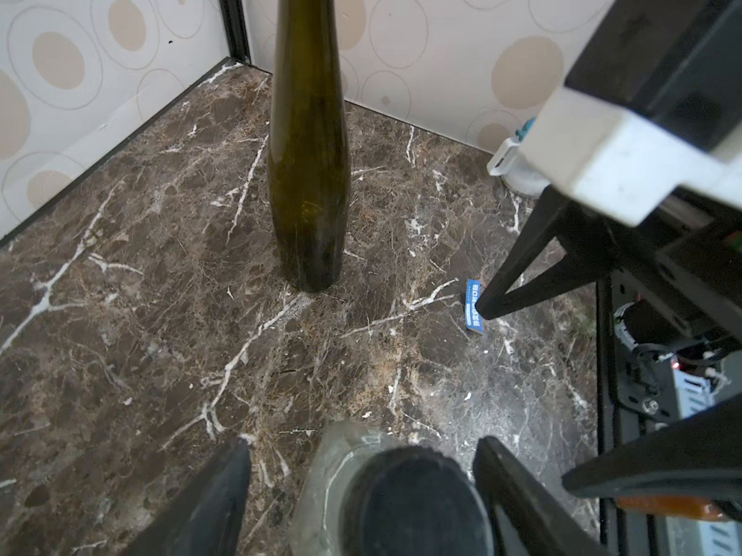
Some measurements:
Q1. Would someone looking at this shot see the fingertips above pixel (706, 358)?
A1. no

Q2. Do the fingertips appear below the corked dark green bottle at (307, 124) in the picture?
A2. yes

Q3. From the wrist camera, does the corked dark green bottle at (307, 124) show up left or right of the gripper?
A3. left

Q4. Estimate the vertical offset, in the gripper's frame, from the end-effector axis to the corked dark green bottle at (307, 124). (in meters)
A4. up: 0.079 m

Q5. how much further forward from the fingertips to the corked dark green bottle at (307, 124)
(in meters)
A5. about 0.172 m

